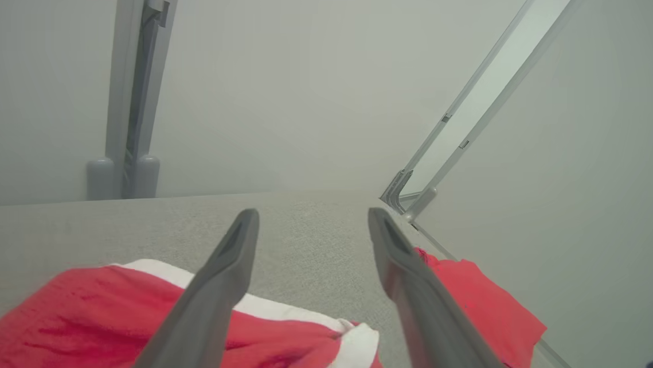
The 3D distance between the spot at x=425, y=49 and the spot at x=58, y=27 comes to 75.8 centimetres.
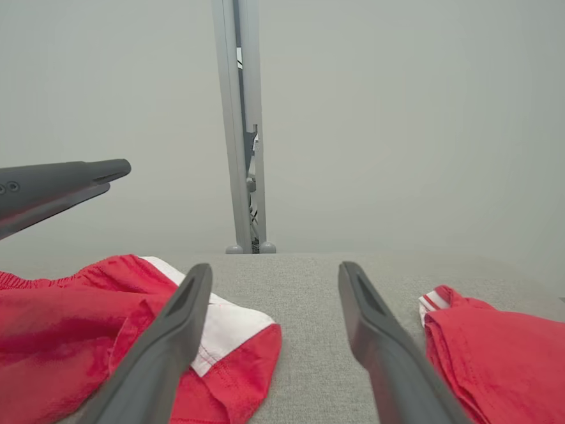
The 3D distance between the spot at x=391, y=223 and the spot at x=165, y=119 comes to 51.4 centimetres.
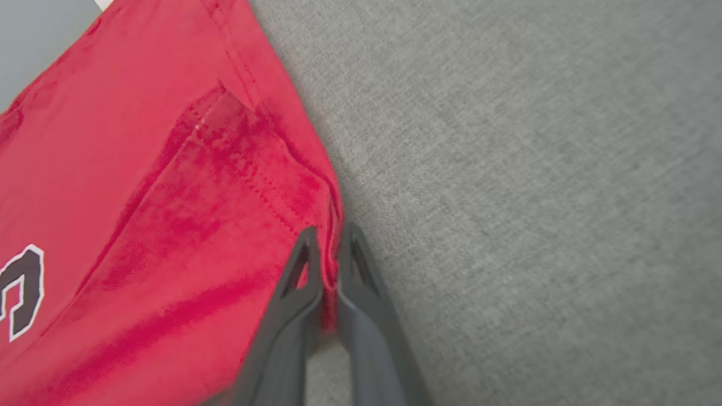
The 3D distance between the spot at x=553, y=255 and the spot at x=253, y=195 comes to 8.1 centimetres.
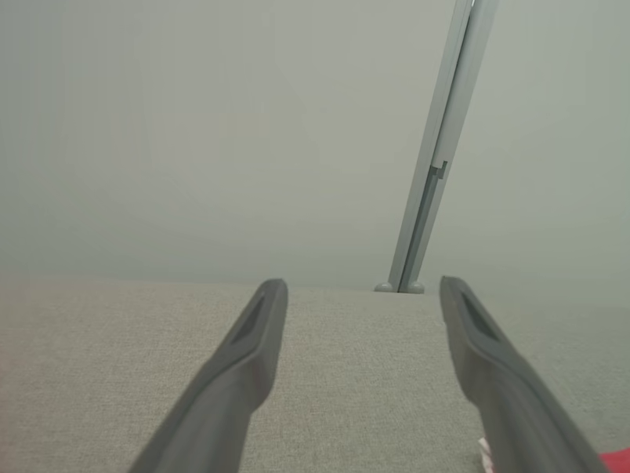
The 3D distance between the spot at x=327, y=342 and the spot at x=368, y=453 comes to 11.9 centimetres.
